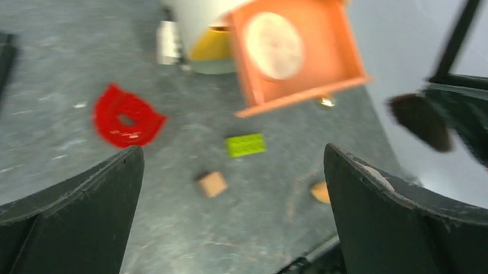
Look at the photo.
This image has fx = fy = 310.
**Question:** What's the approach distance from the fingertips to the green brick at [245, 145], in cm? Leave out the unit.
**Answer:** 21.3

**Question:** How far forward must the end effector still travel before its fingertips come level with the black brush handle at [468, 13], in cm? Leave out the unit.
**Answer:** 12.7

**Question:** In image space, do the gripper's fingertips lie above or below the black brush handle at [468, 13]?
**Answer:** Below

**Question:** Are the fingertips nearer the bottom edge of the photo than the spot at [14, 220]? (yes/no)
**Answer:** No

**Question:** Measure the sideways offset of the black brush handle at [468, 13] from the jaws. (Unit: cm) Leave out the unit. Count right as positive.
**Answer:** +18.0

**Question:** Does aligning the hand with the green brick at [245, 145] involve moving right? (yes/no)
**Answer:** Yes

